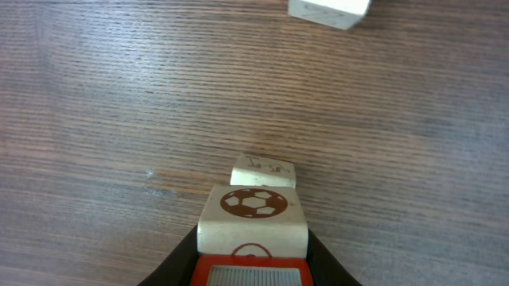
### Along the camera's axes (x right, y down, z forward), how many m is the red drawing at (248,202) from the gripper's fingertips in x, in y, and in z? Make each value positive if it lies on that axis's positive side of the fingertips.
(-0.001, -0.014, -0.008)

